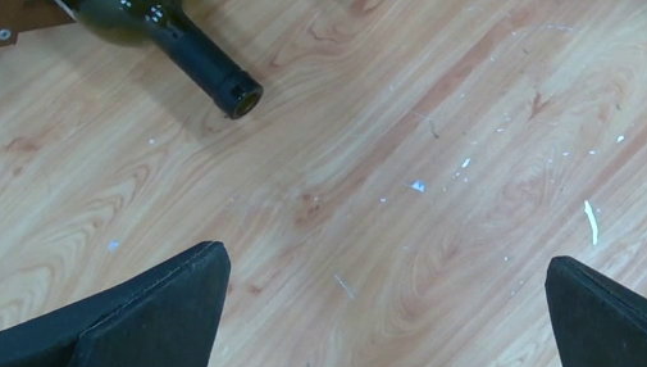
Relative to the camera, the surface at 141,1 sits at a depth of 35.9 cm.
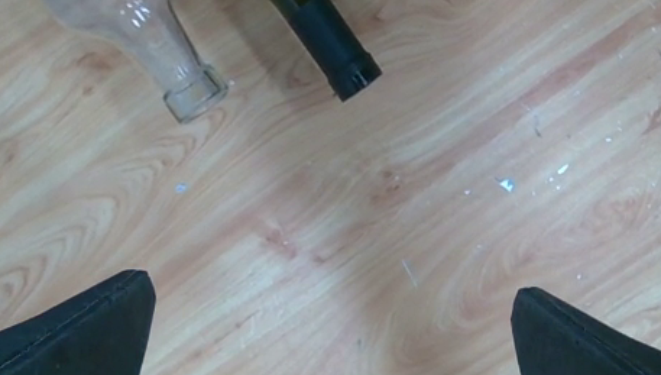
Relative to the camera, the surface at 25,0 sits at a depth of 44.2 cm.
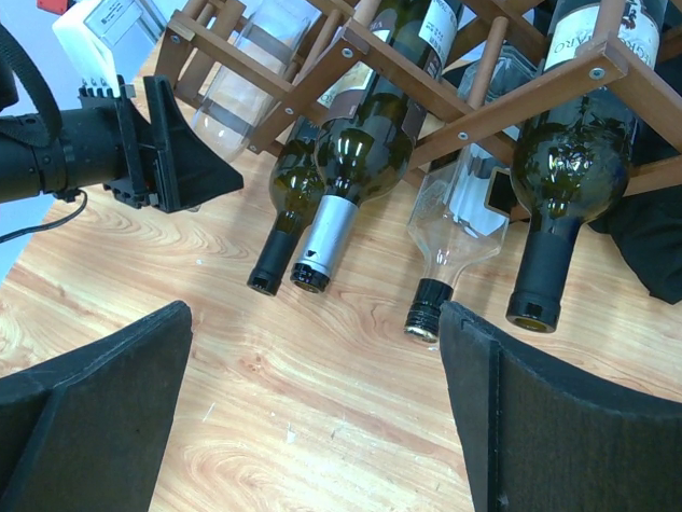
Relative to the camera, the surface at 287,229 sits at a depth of 43.3 cm.
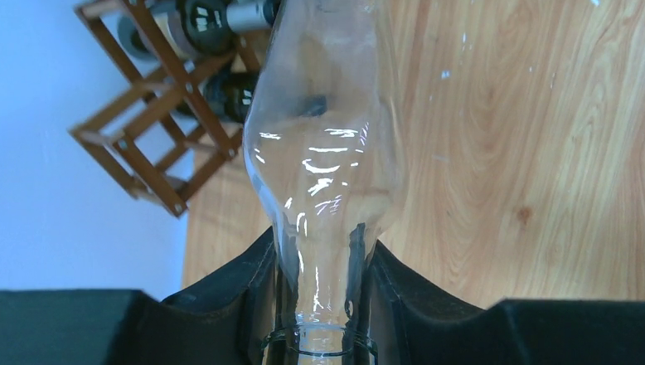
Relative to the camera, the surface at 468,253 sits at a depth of 38.7 cm.
